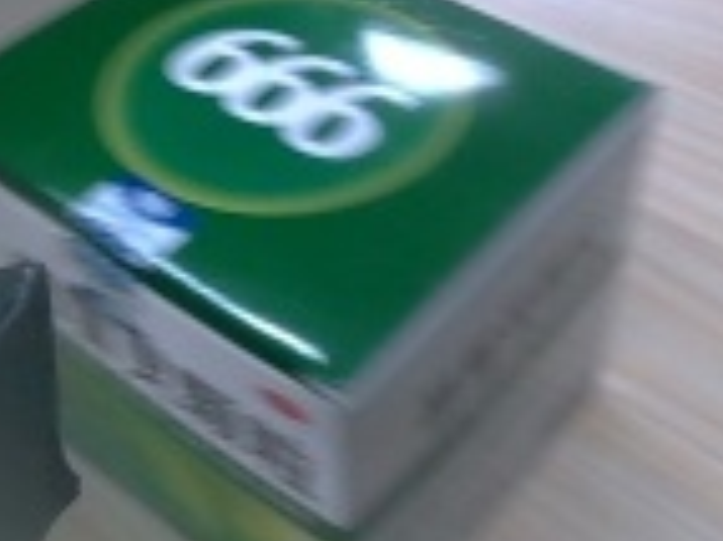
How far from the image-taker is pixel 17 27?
19.4 centimetres

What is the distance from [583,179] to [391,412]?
0.140 ft

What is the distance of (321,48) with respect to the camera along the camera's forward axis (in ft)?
0.552

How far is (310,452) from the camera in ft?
0.446

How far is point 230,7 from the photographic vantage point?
177mm

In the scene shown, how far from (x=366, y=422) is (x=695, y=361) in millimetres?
113

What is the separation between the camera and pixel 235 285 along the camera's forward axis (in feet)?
0.445

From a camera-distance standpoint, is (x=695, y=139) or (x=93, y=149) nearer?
(x=93, y=149)

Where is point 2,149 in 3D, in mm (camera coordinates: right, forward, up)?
(-51, 156, 17)

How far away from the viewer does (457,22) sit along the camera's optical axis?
0.567 ft

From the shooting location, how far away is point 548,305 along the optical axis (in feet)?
0.538

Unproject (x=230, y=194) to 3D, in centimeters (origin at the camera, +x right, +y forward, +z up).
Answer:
(-1.7, 14.7, 1.0)

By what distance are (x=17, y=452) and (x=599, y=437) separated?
0.142 meters

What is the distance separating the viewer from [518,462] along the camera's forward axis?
19.4 centimetres

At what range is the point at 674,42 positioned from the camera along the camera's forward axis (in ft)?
0.975

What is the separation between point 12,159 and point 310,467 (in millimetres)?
61

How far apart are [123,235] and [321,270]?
27 millimetres

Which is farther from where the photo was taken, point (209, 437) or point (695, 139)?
point (695, 139)

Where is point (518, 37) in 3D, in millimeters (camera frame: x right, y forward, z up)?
(24, 169, 36)

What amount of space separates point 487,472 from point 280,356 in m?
0.067
